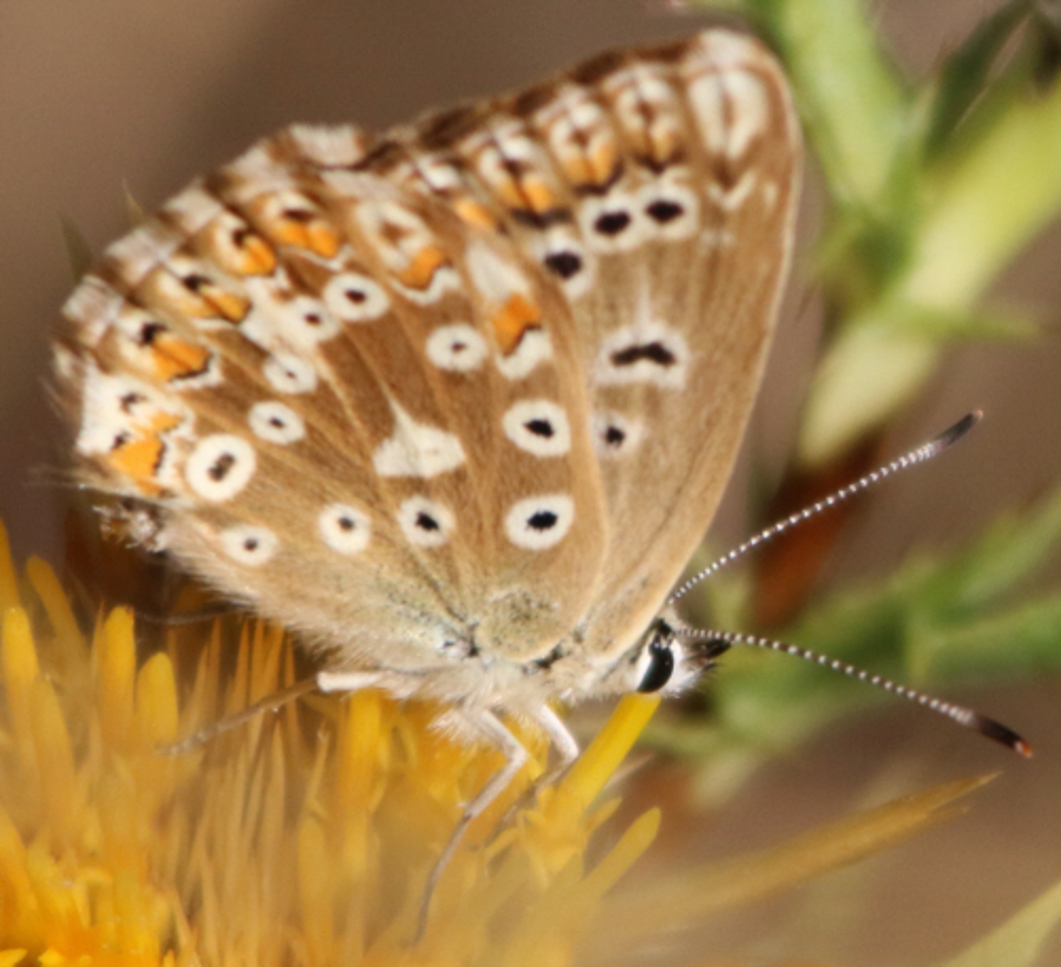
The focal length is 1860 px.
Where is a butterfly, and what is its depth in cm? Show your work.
Position in the image: (456, 373)
Edge pixels: (138, 538), (799, 170)
Size in pixels = √((799 - 138)² + (538 - 170)²) = 757 px
Physical size ≈ 2.0 cm
Distance from the camera = focal length × physical size / size in pixels = 1860 × 2.0 / 757 = 4.9 cm
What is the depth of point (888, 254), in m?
0.052
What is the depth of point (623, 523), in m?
0.049
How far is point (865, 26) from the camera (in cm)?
5.1
